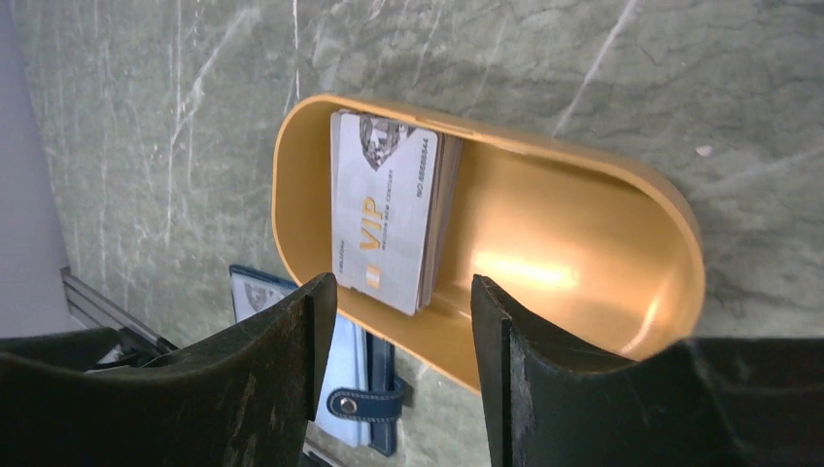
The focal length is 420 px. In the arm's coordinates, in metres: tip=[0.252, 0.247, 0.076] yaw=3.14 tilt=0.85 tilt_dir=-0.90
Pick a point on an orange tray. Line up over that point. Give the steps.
Orange tray: at (573, 226)
Where the gripper would land: (489, 243)
Offset right in the image ≈ 0.039 m
Offset up in the image ≈ 0.014 m
Image right, in the arm's axes = (cos(yaw), sin(yaw)) = (cos(3.14), sin(3.14)) = (-1.000, 0.002)
Image up, in the arm's axes = (-sin(yaw), cos(yaw)) = (-0.002, -1.000)
Move = offset right × image right + offset up × image up = 0.039 × (-1.000, 0.002) + 0.014 × (-0.002, -1.000) = (-0.039, -0.014) m
Target = tip + move = (0.252, 0.247) + (-0.039, -0.014) = (0.213, 0.233) m
Length of the move = √((-0.039)² + (-0.014)²) = 0.041 m
Lined up before moving (within 0.02 m)? 0.041 ≥ 0.02, so no
